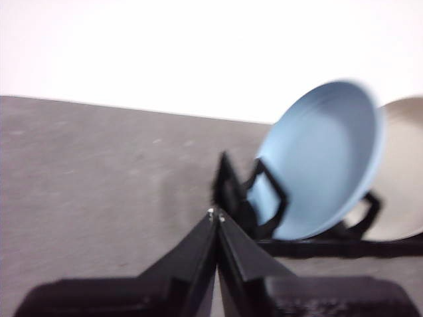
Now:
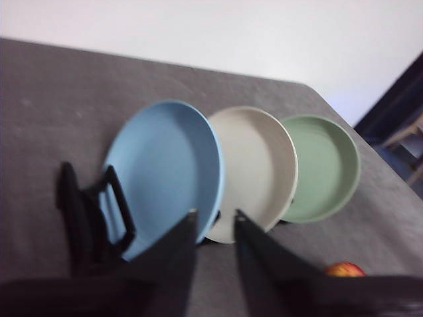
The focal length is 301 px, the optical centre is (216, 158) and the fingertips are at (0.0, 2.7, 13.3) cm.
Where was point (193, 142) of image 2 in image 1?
[347, 124]
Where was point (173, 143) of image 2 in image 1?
[325, 130]
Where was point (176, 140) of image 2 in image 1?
[327, 128]
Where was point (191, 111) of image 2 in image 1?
[348, 87]
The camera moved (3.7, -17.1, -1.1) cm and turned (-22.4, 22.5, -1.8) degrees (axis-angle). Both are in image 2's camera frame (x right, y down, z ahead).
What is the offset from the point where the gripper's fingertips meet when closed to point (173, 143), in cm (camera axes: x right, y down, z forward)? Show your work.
In image 1: (325, 130)
Lens distortion: small
With the camera's turn undone = (325, 130) rotated by (22.4, -22.5, 1.8) degrees = (209, 7)
Shift in y = 7 - 143 = -136 px
Pixels from centre = 7 - 158 = -151 px
Depth = (focal length · move down - pixels from centre · move ahead) / shift = (301 · (-17.1) - (-151) · (-1.1)) / (-136) = (-5147.1 - 166.1) / (-136) = -5313.2 / (-136) = 39.1 cm
Right of the camera = (x - centre x) · depth / focal length = (173 - 216) · 39.1 / 301 = -5.6 cm
Down from the camera = (y - centre y) · depth / focal length = (143 - 158) · 39.1 / 301 = -1.9 cm
From the fingertips = (right, down, depth) - fingertips = (-5.6, -1.9, 39.1) - (0.0, 2.7, 13.3) = (-5.6, -4.6, 25.8) cm
Is that point where the fingertips would close? no
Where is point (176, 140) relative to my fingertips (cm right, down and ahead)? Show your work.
In image 1: (327, 128)
Lens distortion: small
With the camera's turn undone = (327, 128) rotated by (22.4, -22.5, 1.8) degrees = (211, 5)
Shift in y = 5 - 140 = -135 px
Pixels from centre = 5 - 158 = -153 px
Depth = (focal length · move down - pixels from centre · move ahead) / shift = (301 · (-17.1) - (-153) · (-1.1)) / (-135) = (-5147.1 - 168.3) / (-135) = -5315.4 / (-135) = 39.4 cm
Right of the camera = (x - centre x) · depth / focal length = (176 - 216) · 39.4 / 301 = -5.2 cm
Down from the camera = (y - centre y) · depth / focal length = (140 - 158) · 39.4 / 301 = -2.4 cm
From the fingertips = (right, down, depth) - fingertips = (-5.2, -2.4, 39.4) - (0.0, 2.7, 13.3) = (-5.2, -5.1, 26.1) cm
Is that point where the fingertips would close? no
